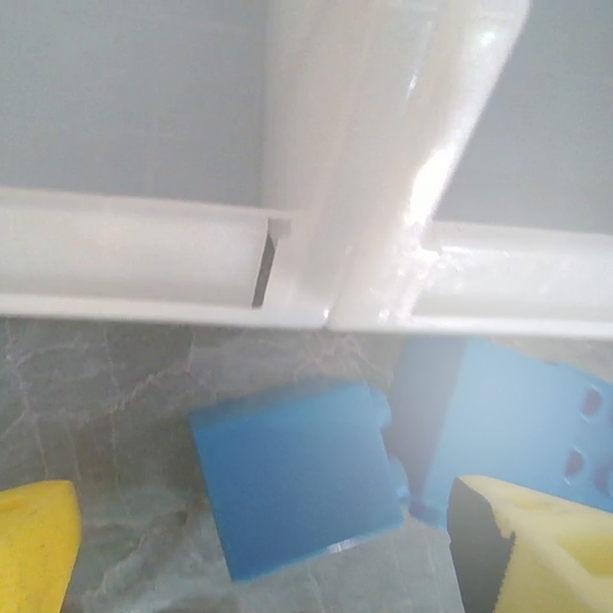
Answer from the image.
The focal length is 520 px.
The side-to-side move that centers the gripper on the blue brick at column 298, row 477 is 8 mm right.
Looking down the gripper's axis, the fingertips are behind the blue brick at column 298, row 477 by 12 mm.
